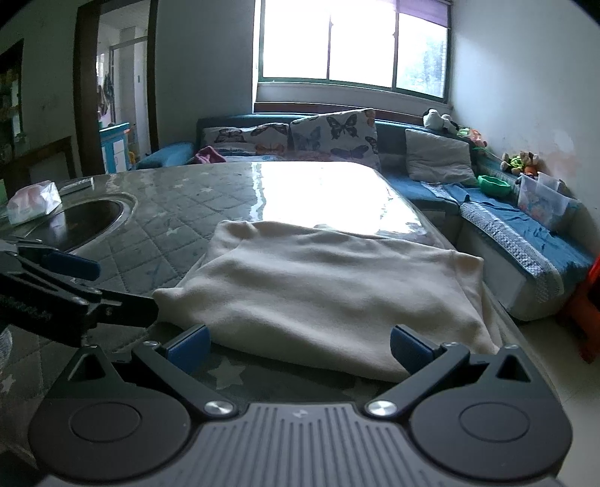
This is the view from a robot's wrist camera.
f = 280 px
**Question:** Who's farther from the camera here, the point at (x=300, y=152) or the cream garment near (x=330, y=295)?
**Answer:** the point at (x=300, y=152)

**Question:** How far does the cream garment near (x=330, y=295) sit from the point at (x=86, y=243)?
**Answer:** approximately 0.34 m

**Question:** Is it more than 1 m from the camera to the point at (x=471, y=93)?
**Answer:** yes

